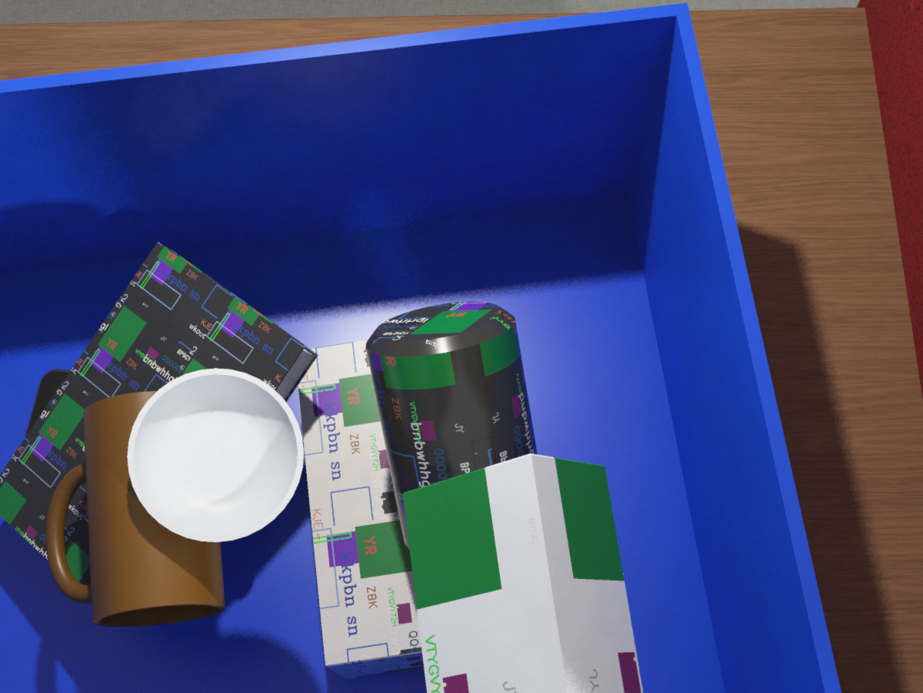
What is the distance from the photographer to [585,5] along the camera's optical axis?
2.02 metres

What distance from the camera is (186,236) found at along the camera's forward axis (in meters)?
0.90

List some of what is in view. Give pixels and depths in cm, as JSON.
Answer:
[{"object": "mug", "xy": [128, 536], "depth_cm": 69.4}]

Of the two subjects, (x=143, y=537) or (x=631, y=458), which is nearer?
(x=143, y=537)

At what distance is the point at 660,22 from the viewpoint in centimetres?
73.5

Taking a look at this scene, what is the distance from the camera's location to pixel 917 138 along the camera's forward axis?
888 mm

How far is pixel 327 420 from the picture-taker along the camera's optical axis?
0.81 m

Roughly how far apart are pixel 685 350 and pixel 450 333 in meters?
0.19

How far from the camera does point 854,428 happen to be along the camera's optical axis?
0.88 meters

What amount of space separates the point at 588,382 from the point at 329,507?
0.20 metres

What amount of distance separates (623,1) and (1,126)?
4.664 ft

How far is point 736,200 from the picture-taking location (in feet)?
3.08

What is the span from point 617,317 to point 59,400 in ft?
1.17

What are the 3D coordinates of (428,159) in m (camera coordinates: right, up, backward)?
(-0.020, 0.115, -0.844)

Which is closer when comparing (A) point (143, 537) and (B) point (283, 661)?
(A) point (143, 537)

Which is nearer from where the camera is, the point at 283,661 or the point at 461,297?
the point at 283,661

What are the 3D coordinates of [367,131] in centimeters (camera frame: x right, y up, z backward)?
(-5.5, 12.5, -80.2)

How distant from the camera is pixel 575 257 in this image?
919 millimetres
